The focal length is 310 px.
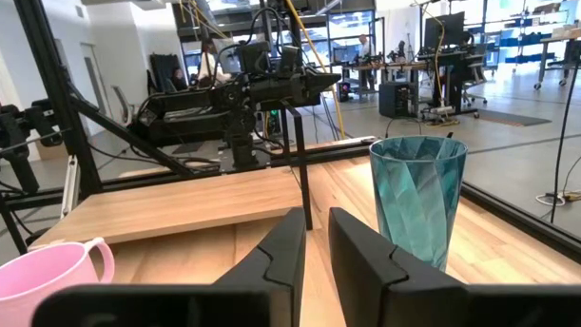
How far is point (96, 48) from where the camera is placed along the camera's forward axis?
16.317 feet

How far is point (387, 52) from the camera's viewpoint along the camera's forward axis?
5051mm

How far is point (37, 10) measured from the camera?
0.598 metres

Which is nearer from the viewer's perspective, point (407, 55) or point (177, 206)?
point (177, 206)

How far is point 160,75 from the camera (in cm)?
513.1

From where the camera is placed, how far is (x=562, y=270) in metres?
0.338

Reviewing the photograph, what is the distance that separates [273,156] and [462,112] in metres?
4.921

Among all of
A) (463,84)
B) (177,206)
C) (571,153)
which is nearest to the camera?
(177,206)

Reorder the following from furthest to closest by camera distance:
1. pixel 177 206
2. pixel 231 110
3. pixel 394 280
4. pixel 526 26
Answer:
1. pixel 526 26
2. pixel 231 110
3. pixel 177 206
4. pixel 394 280

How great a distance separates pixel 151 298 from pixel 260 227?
47.2cm

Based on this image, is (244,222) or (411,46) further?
(411,46)

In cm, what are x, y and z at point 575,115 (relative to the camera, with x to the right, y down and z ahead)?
(363.9, -61.3, 390.7)

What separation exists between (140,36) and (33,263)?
5678mm

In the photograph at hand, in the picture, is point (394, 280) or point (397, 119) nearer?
point (394, 280)

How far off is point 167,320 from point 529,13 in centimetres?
637.3

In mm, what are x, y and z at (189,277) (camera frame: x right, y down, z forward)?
(-129, 146, 394)

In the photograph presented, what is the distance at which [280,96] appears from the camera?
0.676 meters

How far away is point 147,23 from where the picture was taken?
16.705ft

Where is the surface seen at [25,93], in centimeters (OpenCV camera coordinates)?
(-354.6, -93.5, 411.2)

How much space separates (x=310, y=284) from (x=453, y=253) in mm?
186

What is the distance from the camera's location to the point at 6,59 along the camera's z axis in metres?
3.934

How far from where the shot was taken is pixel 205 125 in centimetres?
72.5

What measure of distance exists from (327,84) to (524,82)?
6042mm
